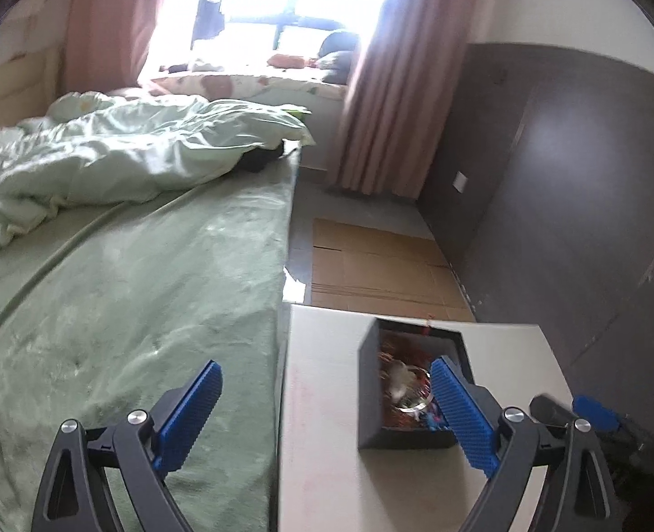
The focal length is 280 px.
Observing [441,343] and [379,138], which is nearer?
[441,343]

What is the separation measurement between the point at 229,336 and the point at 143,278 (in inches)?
6.24

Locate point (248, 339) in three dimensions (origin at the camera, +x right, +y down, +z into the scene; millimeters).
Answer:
(-88, 81, 293)

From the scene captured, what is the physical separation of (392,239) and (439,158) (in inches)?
24.94

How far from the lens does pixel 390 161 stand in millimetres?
1537

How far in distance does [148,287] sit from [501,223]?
3.841 feet

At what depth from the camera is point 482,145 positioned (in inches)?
43.01

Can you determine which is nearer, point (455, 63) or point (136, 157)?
point (136, 157)

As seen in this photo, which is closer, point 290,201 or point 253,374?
point 253,374

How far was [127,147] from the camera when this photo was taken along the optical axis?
0.436 metres

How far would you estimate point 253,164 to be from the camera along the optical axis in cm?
63.9

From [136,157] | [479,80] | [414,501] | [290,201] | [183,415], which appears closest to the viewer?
[183,415]

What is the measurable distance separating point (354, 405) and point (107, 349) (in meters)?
0.275

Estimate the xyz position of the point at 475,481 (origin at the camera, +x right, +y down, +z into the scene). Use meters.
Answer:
(0.157, 0.222, 0.192)

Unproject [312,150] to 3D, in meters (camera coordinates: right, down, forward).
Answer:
(-0.091, -0.716, 1.606)

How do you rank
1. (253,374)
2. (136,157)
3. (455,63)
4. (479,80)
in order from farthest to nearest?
(455,63) → (479,80) → (136,157) → (253,374)

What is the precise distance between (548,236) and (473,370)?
722 mm

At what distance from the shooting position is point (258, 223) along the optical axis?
1.570 ft

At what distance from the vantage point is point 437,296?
44.44 inches

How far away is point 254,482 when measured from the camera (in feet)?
0.580

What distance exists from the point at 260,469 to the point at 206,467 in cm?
4.9

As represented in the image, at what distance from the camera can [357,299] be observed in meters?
1.025

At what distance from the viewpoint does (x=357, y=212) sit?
1.555 meters
